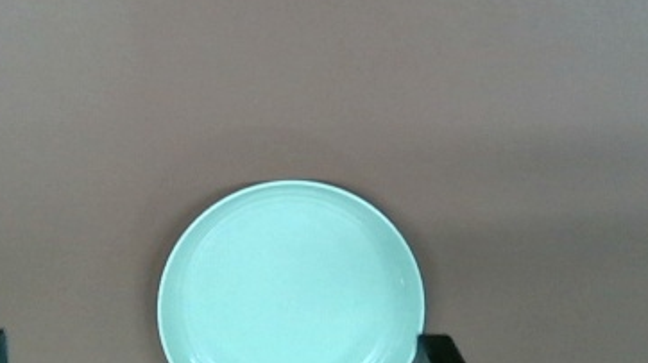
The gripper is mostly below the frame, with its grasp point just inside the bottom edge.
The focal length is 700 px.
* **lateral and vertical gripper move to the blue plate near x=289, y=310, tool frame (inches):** right 1, down 6
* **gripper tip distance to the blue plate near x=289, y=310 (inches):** 15
